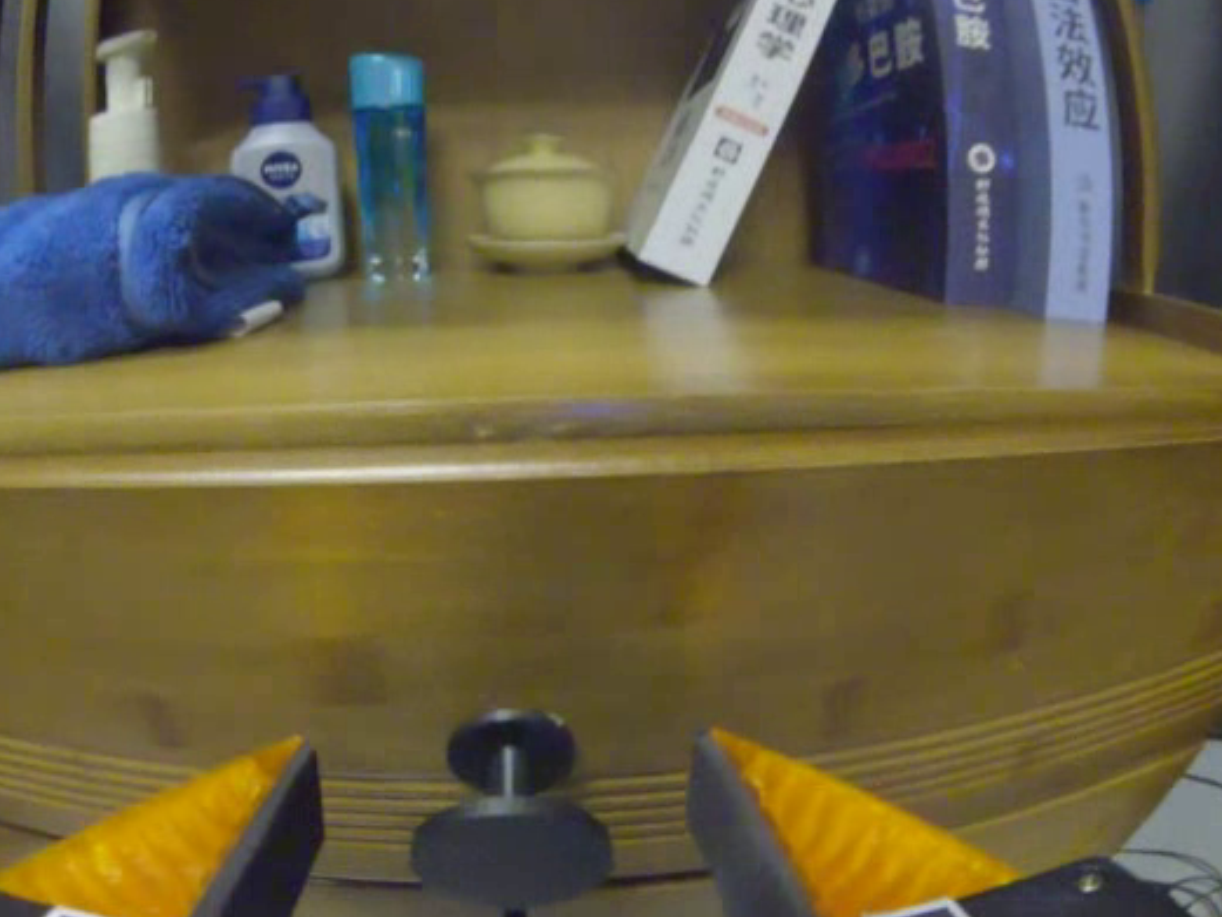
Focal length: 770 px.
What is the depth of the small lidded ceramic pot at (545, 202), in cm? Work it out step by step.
Real size ≈ 6.9 cm
Edges: (477, 204), (613, 204)
Apparent size = 613 - 477 = 136 px
Depth = focal length × real size / apparent size = 770 × 6.9 / 136 = 39.1 cm
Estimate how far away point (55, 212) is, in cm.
19.1
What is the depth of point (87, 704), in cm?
15.2
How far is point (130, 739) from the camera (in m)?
0.155
